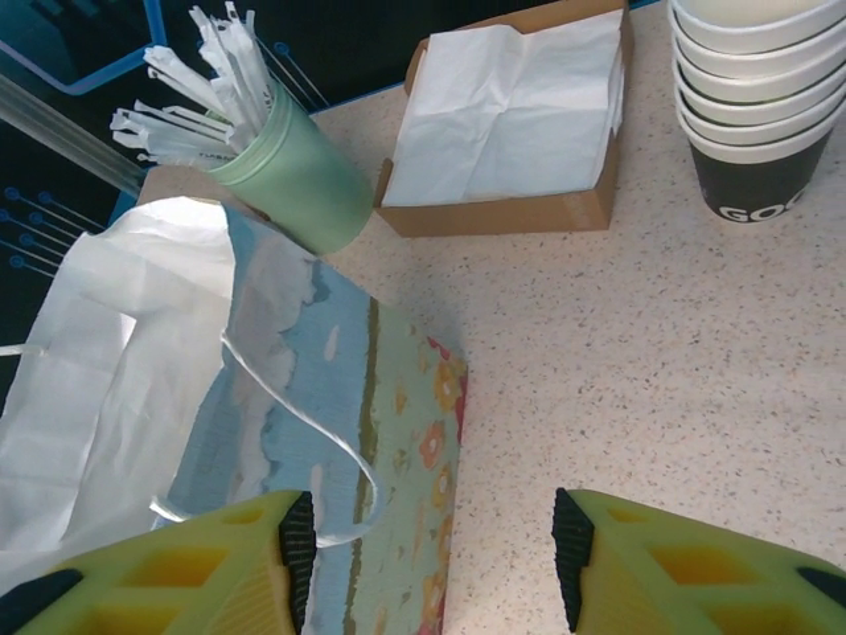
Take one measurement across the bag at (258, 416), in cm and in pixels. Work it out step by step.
Actual size ≈ 28.2 cm
Edge pixels: (13, 386), (458, 441)
Apparent size = sqrt((458 - 13)^2 + (441 - 386)^2) = 448 px
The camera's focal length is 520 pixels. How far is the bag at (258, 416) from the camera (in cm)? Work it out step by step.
Depth = focal length * actual size / apparent size = 520 * 28.2 / 448 = 32.7 cm
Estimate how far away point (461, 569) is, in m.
0.381
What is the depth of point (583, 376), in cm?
39.2
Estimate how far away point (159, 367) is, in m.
0.325
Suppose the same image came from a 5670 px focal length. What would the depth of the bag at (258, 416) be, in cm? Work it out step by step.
Depth = focal length * actual size / apparent size = 5670 * 28.2 / 448 = 356.9 cm
